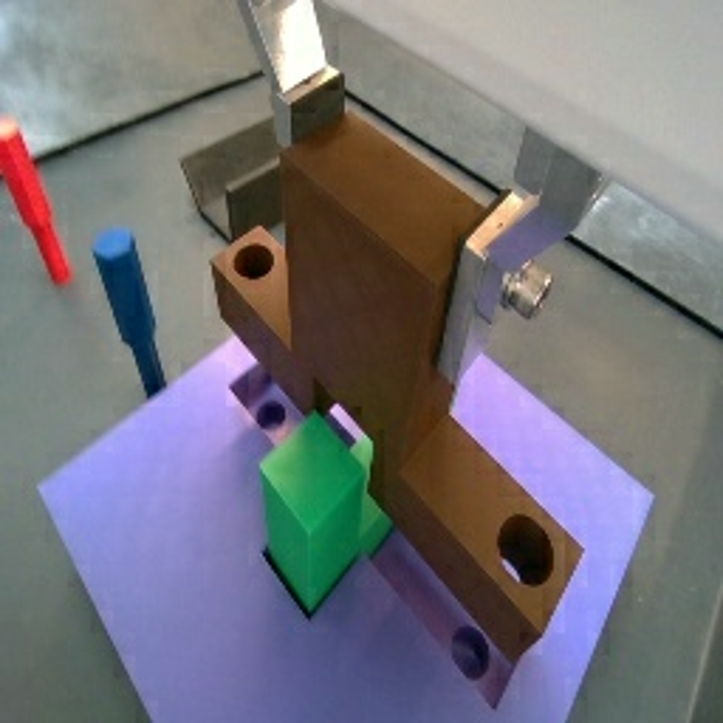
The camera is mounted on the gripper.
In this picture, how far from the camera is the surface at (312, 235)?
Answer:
approximately 14.8 centimetres
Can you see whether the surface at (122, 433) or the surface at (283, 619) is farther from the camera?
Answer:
the surface at (122, 433)
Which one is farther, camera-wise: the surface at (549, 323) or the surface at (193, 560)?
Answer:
the surface at (549, 323)
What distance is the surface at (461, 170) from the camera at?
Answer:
approximately 51.7 centimetres
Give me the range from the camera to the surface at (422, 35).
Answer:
approximately 7.5 centimetres
